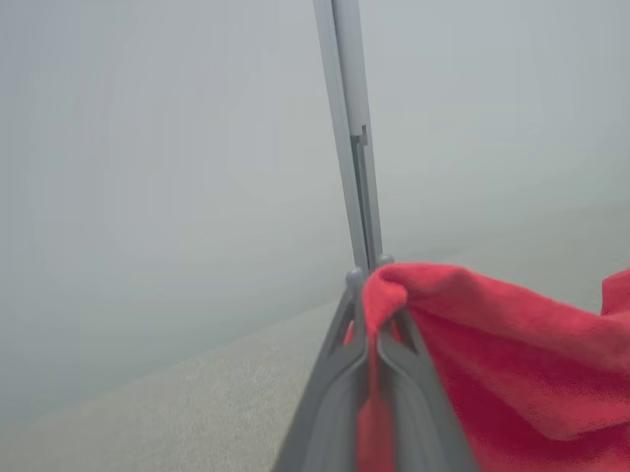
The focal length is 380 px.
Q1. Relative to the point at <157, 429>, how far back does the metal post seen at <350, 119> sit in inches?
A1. 13.6 in

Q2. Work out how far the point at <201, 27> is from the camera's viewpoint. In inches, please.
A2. 21.3 in

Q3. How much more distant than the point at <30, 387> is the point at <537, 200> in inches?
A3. 11.1 in

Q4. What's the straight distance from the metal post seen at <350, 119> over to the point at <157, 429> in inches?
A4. 20.9 in

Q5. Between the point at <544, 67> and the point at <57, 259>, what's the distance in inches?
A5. 36.8 in

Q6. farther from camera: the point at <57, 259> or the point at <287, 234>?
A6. the point at <287, 234>

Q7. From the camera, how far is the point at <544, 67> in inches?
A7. 29.8 in

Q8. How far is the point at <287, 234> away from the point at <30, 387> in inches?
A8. 17.3 in

